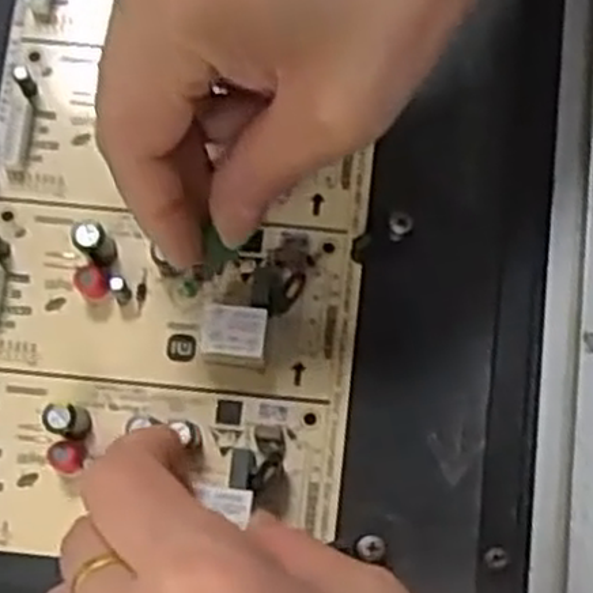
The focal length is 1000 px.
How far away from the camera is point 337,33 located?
0.795 feet

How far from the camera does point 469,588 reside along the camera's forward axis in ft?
0.96

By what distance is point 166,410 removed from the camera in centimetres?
31.4

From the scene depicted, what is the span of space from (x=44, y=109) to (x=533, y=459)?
0.645ft

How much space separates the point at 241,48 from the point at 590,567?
178mm

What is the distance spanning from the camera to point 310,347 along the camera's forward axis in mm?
318

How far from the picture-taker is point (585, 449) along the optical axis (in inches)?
11.75

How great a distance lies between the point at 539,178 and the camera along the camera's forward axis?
32.1 centimetres

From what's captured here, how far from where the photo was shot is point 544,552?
0.29 meters

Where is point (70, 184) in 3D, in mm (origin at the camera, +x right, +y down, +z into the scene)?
(-74, -36, 335)

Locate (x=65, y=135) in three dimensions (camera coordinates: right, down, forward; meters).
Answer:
(-0.076, -0.052, 0.341)

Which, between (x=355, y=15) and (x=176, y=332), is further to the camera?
(x=176, y=332)

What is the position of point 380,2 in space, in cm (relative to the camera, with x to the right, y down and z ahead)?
(2.0, -6.8, 24.1)

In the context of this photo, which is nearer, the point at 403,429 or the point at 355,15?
the point at 355,15

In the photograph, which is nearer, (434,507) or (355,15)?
(355,15)

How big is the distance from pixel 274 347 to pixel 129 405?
4.9 cm

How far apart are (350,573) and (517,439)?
3.33 inches

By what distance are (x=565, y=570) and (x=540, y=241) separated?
0.336ft

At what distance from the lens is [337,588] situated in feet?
0.78

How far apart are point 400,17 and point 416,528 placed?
0.15m

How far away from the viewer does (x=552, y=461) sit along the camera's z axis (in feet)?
0.98
